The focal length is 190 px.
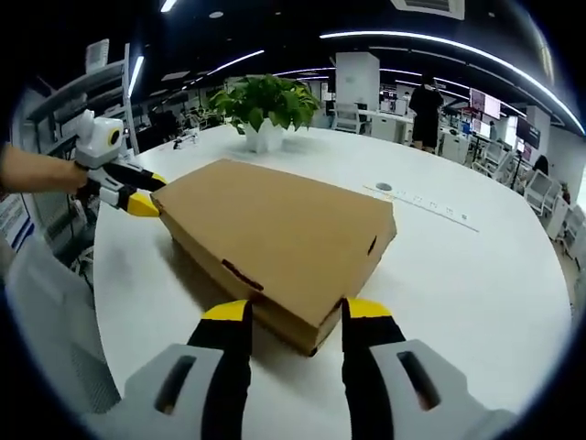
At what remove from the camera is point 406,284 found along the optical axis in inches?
7.89

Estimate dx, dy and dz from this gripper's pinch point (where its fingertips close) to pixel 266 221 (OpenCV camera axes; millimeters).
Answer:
(-34, -51, 36)

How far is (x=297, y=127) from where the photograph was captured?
0.66 meters

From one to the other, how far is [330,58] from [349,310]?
20.936 ft

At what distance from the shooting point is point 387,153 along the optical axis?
2.160ft

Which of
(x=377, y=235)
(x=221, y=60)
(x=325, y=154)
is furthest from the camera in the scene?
(x=221, y=60)

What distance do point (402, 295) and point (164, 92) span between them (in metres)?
7.42

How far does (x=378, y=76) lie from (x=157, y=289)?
20.647 ft

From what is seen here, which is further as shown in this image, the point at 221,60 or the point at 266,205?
the point at 221,60

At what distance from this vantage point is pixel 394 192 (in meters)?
0.39

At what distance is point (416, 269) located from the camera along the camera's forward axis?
218mm

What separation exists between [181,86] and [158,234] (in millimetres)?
7045

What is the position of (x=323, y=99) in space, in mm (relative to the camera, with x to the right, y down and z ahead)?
(912, -3526, 5007)

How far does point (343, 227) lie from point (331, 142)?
2.357ft

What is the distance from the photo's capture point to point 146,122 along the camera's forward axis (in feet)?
14.49

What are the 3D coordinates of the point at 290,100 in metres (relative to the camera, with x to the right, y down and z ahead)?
(-0.008, -0.363, 0.527)

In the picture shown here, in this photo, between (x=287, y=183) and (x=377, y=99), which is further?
(x=377, y=99)

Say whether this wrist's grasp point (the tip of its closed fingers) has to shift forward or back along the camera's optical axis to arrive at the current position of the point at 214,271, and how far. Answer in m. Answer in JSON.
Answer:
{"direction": "forward", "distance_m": 0.020}

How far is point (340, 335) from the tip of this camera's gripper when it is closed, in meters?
0.08

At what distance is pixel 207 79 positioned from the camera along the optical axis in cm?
481.0

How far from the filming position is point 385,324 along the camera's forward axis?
71 mm

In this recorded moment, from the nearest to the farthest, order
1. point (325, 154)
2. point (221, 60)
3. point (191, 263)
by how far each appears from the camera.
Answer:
point (191, 263), point (325, 154), point (221, 60)

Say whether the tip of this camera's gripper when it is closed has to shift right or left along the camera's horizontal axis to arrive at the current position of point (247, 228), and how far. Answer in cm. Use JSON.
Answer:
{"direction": "left", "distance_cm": 4.9}

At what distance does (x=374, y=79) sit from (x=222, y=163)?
5.85m

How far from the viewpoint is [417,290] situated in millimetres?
191

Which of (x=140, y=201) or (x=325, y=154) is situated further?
(x=325, y=154)

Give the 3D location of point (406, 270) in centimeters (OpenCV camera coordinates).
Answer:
(15.0, 7.2, 21.8)
